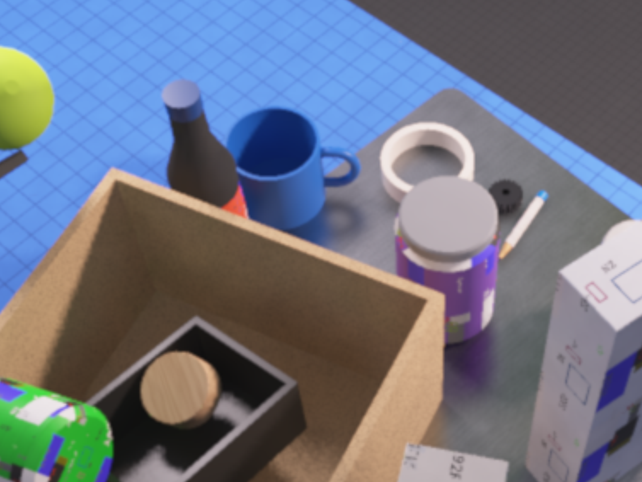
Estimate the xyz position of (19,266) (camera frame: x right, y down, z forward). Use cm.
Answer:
(-28.9, 2.6, 112.9)

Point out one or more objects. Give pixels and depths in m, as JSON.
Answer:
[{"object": "bin", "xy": [176, 448], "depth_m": 0.917}, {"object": "jar", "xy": [452, 249], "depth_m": 0.929}]

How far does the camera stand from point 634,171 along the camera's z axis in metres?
2.272

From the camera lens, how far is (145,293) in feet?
3.538

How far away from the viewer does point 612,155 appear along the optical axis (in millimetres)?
2299

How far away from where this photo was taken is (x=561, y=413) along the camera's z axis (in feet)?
2.743

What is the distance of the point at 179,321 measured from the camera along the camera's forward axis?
3.524 ft

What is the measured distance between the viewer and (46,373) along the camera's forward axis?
0.965m

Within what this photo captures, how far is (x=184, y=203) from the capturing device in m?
0.941

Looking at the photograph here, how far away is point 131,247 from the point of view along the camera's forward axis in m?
1.025
